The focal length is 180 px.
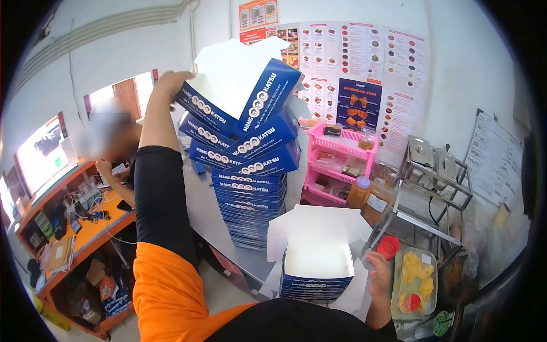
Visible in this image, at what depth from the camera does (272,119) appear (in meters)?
0.312

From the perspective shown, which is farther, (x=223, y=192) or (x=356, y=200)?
(x=356, y=200)

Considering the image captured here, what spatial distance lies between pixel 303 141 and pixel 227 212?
29.7cm

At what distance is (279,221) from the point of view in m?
0.425

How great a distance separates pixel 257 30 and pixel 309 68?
1.344 ft

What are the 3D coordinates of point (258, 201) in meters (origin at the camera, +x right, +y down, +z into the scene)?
(-0.023, 0.067, 0.431)

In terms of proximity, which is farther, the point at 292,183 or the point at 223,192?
the point at 292,183

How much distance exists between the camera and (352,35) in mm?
521

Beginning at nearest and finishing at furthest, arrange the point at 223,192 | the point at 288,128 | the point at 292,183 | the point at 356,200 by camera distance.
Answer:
the point at 288,128
the point at 223,192
the point at 292,183
the point at 356,200

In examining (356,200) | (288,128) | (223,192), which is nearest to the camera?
(288,128)

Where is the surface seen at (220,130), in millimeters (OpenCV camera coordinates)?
(-96, -90, 342)

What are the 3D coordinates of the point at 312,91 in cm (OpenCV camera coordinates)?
(22.9, -42.4, 81.5)

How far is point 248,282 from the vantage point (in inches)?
51.43

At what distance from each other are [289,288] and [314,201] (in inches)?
21.41

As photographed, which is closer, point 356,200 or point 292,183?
point 292,183

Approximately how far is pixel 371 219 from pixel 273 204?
576 millimetres

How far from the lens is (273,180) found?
38.8cm

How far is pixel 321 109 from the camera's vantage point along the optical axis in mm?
839

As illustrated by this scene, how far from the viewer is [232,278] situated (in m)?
1.314

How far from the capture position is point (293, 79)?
0.269 metres

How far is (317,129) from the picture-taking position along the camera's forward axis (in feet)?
2.733

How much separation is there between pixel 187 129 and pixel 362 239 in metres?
0.538

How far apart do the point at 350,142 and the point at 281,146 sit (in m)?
0.564
